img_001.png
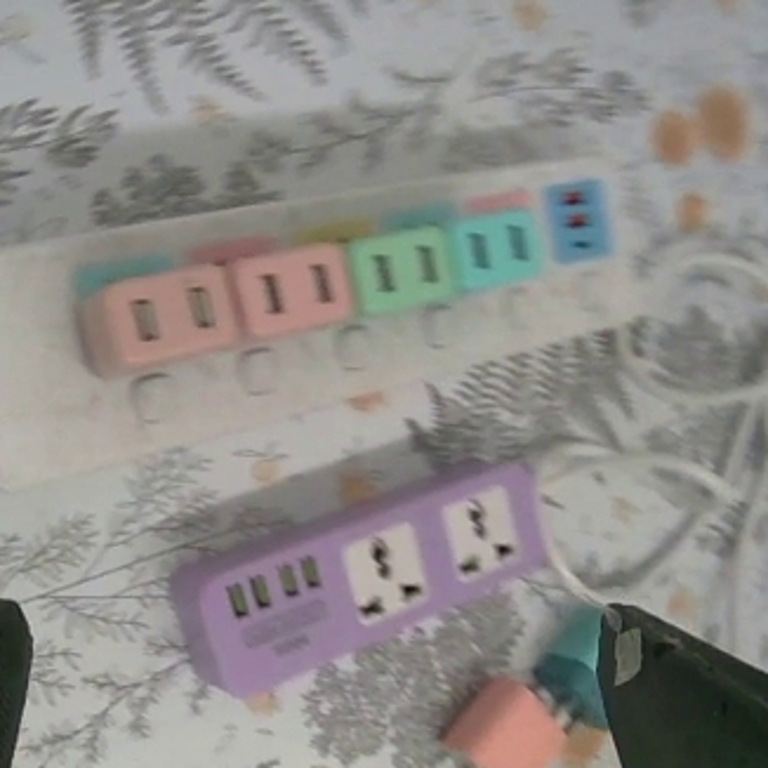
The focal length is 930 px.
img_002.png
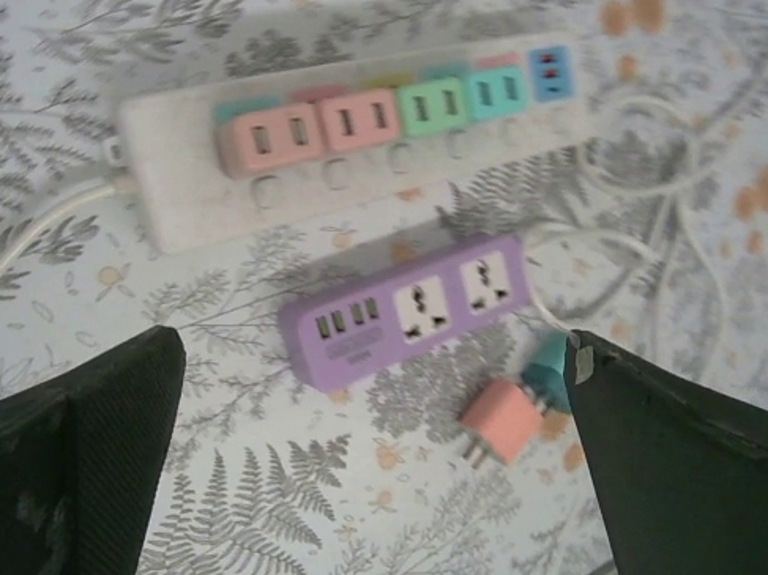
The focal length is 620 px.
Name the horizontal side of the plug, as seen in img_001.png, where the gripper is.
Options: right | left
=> left
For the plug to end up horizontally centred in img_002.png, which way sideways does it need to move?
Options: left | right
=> left
